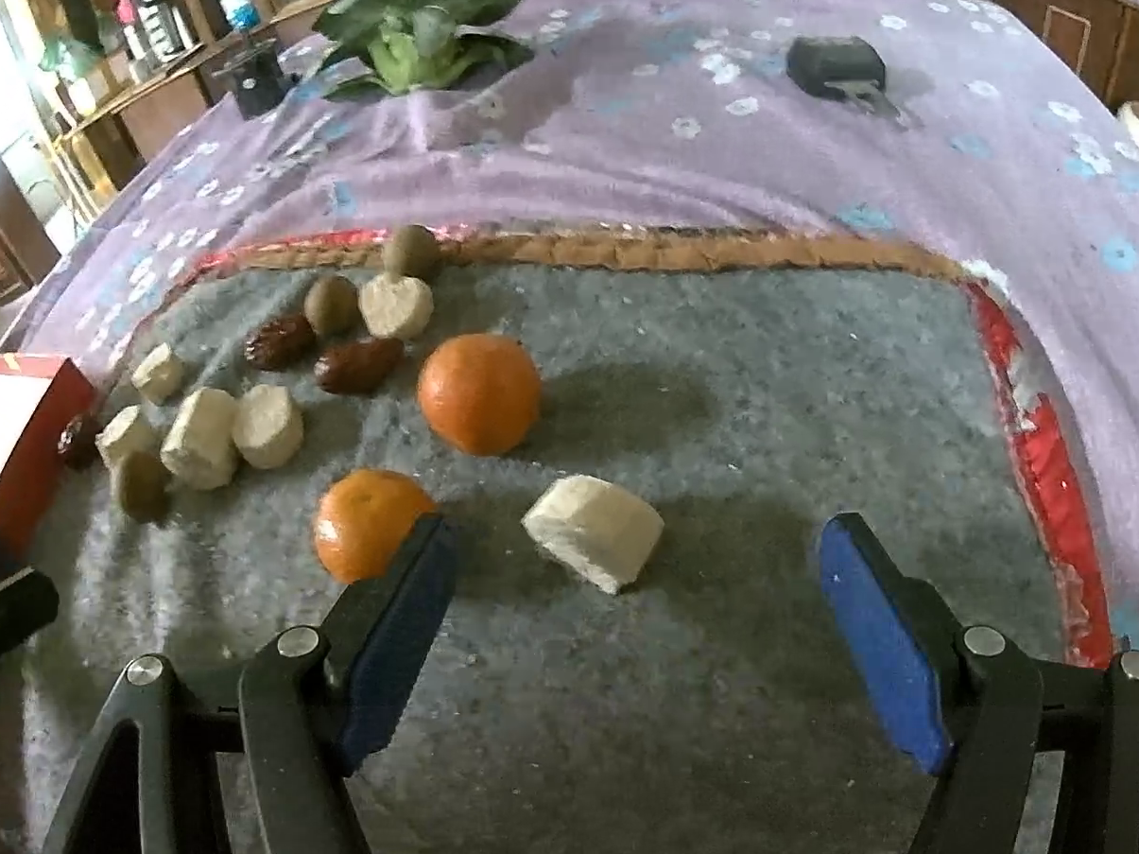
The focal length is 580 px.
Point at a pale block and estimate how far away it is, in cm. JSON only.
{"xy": [595, 544], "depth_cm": 12.3}
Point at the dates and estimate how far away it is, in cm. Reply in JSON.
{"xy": [358, 362], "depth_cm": 17.9}
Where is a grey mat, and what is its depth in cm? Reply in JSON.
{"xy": [767, 381], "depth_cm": 16.8}
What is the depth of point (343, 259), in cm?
22.9
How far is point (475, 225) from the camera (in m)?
0.228
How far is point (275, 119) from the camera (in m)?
0.404
